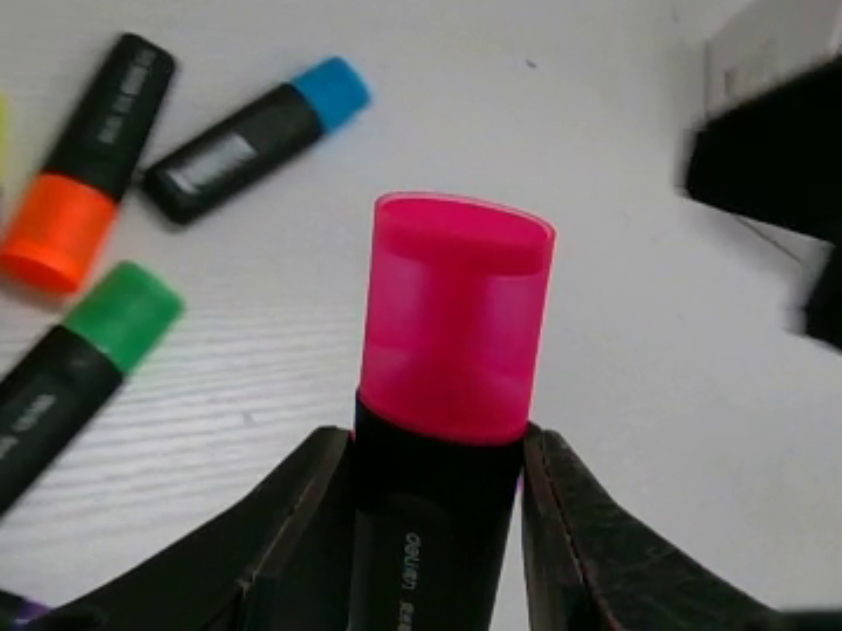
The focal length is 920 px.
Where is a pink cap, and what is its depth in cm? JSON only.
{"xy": [459, 274], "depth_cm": 12.2}
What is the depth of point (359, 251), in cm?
35.9
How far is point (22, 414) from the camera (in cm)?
25.1
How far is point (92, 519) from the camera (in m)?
0.266
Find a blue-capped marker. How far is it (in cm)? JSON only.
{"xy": [305, 111], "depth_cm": 34.9}
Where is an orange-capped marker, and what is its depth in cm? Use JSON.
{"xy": [71, 206], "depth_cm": 28.1}
